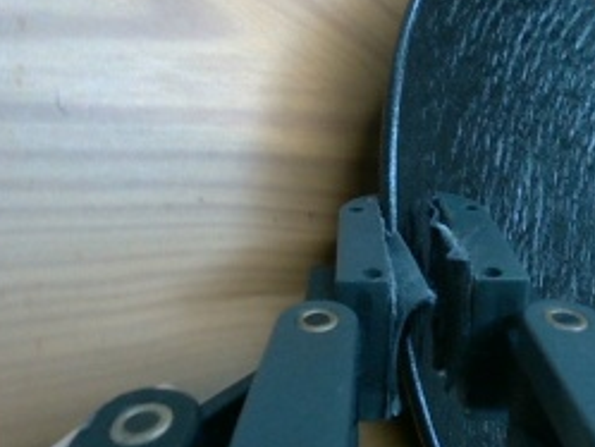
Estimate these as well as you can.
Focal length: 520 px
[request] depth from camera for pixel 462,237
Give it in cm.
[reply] Close to 8.5 centimeters.
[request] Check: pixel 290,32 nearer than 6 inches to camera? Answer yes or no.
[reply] Yes
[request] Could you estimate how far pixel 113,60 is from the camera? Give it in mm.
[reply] Somewhere near 93 millimeters.
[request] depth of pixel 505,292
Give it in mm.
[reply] The depth is 72 millimeters.
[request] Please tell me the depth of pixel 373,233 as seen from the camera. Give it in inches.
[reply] It's roughly 3.5 inches from the lens.
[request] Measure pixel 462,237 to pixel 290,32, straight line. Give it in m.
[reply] They're about 0.066 meters apart.
